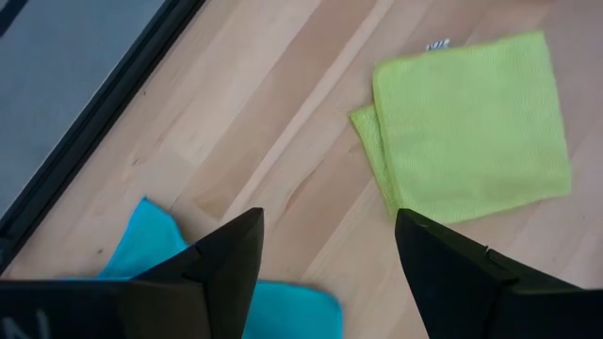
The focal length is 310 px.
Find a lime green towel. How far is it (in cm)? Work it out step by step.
Pixel: (459, 128)
Opposite edges: (366, 154), (558, 111)
Apparent size = sqrt((558 - 366)^2 + (154 - 111)^2) = 197 px
Physical size: about 18.2 cm
Distance = focal length * physical size / apparent size = 310 * 18.2 / 197 = 28.6 cm
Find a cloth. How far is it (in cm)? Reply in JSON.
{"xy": [294, 312], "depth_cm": 27.6}
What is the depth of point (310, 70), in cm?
30.1
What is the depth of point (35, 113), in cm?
30.0
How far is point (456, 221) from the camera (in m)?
0.280
